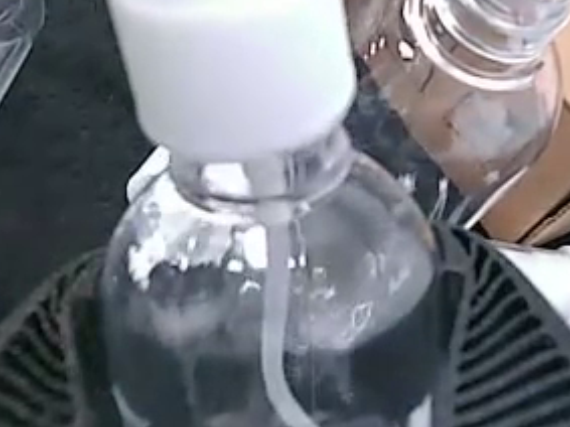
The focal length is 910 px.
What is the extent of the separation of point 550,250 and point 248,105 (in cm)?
15.9

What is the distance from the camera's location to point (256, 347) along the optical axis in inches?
4.01

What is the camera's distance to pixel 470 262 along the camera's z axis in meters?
0.12

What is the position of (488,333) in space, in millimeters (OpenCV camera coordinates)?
(23, 14, 106)

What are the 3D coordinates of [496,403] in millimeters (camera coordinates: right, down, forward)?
(22, 19, 96)

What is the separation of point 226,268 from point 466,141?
0.194ft

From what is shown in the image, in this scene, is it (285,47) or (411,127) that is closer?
(285,47)

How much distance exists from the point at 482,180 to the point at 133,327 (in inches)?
2.66

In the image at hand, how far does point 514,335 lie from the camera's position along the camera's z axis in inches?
4.12

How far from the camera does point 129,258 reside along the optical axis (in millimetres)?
108

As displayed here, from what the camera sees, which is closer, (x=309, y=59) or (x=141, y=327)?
(x=309, y=59)

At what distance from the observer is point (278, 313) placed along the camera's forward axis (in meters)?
0.10

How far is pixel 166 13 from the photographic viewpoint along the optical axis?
0.08m

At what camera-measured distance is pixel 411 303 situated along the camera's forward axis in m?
0.11

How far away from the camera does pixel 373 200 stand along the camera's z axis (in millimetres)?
105

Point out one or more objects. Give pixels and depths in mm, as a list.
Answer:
- capped bottle (270, 347): 102 mm

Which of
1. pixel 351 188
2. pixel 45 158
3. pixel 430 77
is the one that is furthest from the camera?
pixel 45 158
